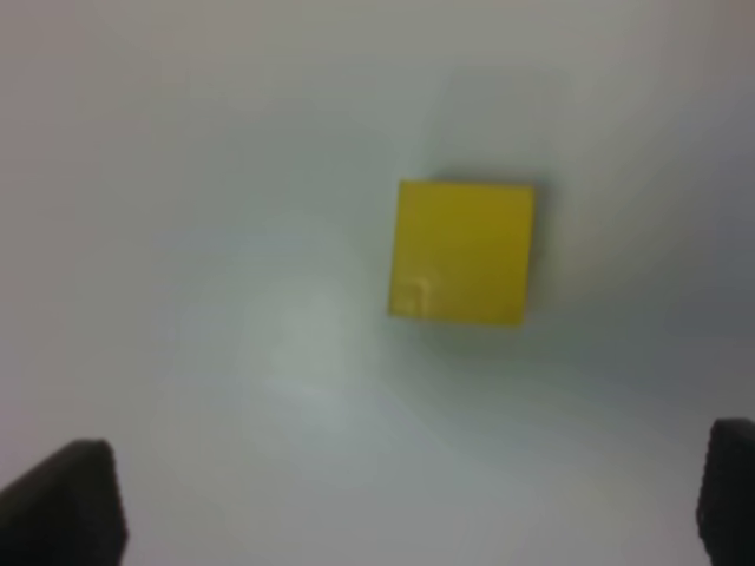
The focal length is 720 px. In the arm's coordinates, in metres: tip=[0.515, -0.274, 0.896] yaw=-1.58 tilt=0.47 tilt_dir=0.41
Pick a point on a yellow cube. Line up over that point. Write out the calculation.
Yellow cube: pixel (463, 235)
Where the gripper would land: (451, 384)
Offset right in the picture ≈ 0.006 m
Offset up in the picture ≈ 0.047 m
Picture right, in the arm's axes = (cos(yaw), sin(yaw)) = (cos(-1.58), sin(-1.58)) = (-0.009, -1.000)
Picture up, in the arm's axes = (-sin(yaw), cos(yaw)) = (1.000, -0.009)
Move = offset right × picture right + offset up × picture up = 0.006 × (-0.009, -1.000) + 0.047 × (1.000, -0.009) = (0.047, -0.006) m
Goal = tip + move = (0.515, -0.274) + (0.047, -0.006) = (0.562, -0.280) m
Length of the move = √(0.047² + (-0.006)²) = 0.047 m
Lined up before the move (within 0.02 m)? 0.047 ≥ 0.02, so no
